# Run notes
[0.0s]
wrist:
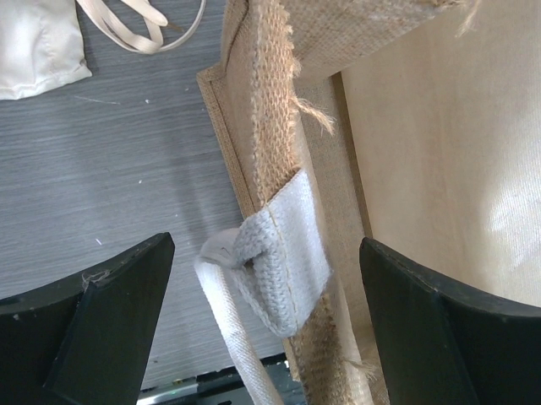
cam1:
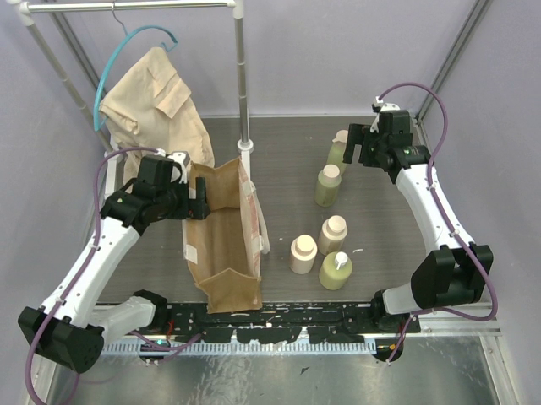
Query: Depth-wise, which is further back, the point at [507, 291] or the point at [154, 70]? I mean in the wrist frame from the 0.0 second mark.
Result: The point at [154, 70].
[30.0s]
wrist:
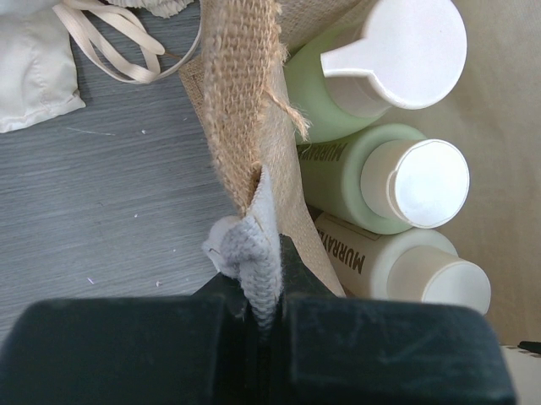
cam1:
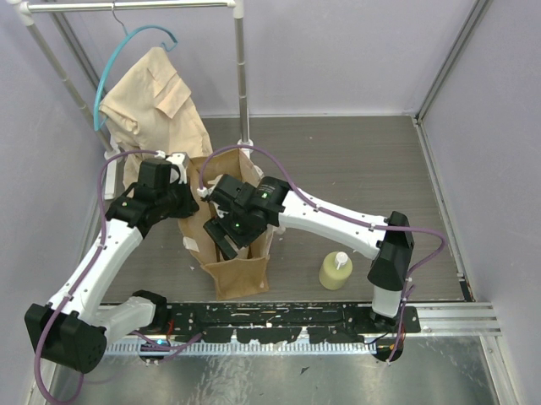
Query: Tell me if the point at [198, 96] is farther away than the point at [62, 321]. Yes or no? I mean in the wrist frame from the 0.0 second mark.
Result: Yes.
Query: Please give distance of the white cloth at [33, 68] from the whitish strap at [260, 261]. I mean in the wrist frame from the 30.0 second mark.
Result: 10.6 inches.
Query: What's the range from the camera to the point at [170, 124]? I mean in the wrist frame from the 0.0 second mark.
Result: 11.8 inches.
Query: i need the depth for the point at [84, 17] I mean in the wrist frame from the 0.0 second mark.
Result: 10.6 inches.
